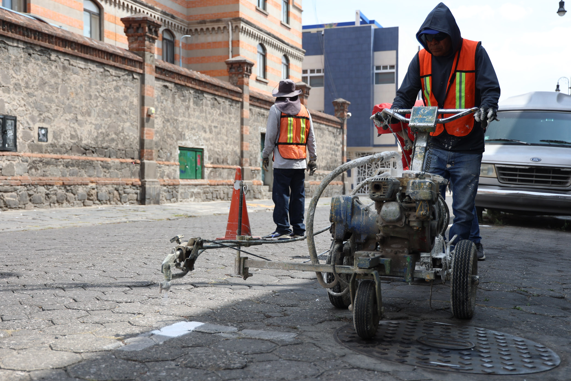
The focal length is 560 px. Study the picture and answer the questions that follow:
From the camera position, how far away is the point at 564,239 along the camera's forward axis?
8561 millimetres

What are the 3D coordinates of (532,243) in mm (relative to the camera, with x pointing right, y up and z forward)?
(3453, -740, 7799)

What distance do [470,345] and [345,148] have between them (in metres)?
28.0

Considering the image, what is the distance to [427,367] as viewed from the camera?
2.60 meters

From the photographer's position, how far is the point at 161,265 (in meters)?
3.49

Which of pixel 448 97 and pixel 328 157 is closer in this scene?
pixel 448 97

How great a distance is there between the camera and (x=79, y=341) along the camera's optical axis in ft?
9.62

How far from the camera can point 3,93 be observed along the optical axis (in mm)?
12299

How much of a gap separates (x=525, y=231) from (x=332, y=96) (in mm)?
39599

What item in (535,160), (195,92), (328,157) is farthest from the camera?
(328,157)

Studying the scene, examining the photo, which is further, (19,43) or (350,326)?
(19,43)

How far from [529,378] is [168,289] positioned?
209 centimetres

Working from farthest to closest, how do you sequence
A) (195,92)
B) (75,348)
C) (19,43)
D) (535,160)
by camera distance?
(195,92)
(19,43)
(535,160)
(75,348)

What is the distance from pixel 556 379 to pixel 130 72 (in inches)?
592

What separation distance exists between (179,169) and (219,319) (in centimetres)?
1494

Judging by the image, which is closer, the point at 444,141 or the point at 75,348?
the point at 75,348

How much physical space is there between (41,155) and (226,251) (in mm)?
8425

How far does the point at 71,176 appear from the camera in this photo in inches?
549

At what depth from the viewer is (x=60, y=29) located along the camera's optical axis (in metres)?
13.6

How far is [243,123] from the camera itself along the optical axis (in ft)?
71.0

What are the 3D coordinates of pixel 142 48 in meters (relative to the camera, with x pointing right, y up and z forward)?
(-4.11, 4.06, 16.18)

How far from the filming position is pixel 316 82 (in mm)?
49034

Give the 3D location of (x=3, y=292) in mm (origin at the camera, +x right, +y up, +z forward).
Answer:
(-2071, -747, 4133)
